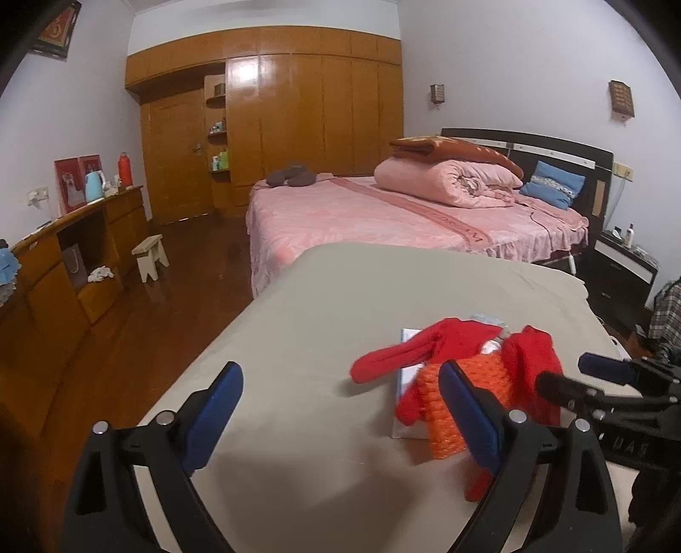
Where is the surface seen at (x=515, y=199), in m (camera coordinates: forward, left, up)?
(1.359, -1.148, 0.595)

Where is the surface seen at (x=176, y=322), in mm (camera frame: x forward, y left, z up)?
(1192, 878, -173)

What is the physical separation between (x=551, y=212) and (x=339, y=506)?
176.8 cm

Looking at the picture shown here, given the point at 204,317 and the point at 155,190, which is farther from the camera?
the point at 155,190

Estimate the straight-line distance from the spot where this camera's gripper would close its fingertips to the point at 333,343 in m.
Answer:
0.147

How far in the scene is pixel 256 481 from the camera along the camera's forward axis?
143 mm

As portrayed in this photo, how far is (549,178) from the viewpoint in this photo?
126.6 cm

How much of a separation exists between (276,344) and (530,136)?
2.355 m

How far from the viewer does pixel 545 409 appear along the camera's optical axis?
120 millimetres

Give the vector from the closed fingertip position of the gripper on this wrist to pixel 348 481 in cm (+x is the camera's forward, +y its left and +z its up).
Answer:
(1.7, -0.6, -9.9)

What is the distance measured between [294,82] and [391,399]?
3.358 m

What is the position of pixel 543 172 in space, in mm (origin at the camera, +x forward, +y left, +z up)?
(1321, -1479, 854)

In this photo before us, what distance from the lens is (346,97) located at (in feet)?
8.553

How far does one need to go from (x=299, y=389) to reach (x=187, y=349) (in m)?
1.069

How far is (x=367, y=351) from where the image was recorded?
0.264 m

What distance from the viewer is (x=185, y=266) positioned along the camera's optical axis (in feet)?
5.866

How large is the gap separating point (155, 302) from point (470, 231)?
1726 millimetres

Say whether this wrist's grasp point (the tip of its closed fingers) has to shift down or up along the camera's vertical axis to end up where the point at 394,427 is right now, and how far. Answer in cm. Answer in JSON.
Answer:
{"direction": "down", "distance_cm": 6.9}

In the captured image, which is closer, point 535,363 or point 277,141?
point 535,363

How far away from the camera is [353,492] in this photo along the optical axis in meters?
0.140

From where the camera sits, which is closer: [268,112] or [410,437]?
[410,437]

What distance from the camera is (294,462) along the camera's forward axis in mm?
160

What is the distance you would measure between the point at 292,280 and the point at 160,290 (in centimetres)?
157.0

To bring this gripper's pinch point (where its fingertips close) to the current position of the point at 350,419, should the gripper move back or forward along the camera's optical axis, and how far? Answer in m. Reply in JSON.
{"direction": "forward", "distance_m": 0.065}

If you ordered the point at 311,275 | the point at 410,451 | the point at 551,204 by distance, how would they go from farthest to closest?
the point at 551,204, the point at 311,275, the point at 410,451

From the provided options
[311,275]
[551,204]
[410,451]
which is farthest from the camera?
[551,204]

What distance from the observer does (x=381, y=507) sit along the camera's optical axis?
128 millimetres
